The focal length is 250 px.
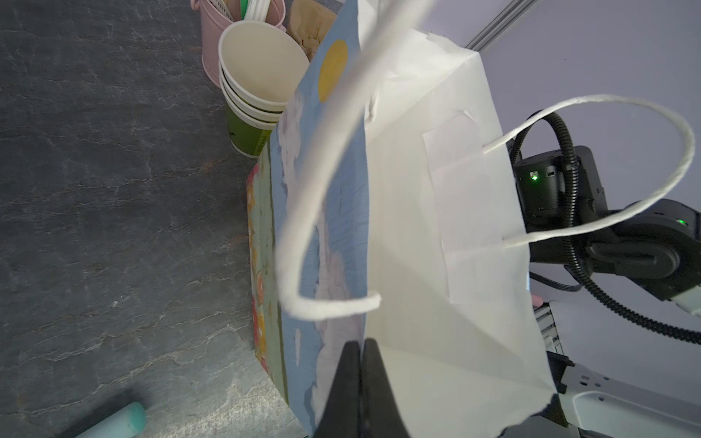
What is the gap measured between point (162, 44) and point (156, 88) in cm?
6.6

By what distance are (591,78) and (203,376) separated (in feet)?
2.909

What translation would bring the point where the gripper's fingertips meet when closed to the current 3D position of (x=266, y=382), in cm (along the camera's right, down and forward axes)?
(-11.0, 14.4, 21.4)

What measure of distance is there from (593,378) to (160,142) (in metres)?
0.640

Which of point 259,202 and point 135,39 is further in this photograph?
point 135,39

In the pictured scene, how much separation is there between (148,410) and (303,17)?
1.769 feet

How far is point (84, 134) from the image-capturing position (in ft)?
0.910

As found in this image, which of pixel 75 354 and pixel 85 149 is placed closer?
pixel 75 354

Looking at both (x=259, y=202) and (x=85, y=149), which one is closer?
(x=259, y=202)

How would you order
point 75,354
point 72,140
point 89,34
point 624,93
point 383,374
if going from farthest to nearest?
1. point 624,93
2. point 89,34
3. point 72,140
4. point 75,354
5. point 383,374

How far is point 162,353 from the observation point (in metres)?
0.267

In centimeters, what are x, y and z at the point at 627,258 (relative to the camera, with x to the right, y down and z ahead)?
(25.4, 3.8, 23.0)

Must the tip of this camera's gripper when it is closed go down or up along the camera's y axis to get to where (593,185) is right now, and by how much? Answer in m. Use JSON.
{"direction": "up", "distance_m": 0.080}

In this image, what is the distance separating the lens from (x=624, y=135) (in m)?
0.518

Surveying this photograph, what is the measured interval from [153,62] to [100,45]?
5.2 centimetres

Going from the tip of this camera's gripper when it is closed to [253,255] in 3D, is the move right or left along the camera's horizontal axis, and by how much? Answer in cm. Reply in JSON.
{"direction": "left", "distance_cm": 12.2}

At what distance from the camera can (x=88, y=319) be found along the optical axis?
247 mm

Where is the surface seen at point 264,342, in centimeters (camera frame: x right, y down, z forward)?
(-8.9, 11.6, 24.2)

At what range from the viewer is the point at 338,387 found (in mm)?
69

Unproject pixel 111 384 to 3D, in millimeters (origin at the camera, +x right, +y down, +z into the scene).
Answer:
(-242, 157, 244)

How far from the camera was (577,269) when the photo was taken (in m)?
0.265

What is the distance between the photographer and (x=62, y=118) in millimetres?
271

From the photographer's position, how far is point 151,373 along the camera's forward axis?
0.260 meters

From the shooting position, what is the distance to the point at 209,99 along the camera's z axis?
13.87 inches

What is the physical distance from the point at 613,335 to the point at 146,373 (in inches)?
34.35

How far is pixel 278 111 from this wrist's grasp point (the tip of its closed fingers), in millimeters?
234

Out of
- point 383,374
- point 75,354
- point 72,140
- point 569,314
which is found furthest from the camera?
point 569,314
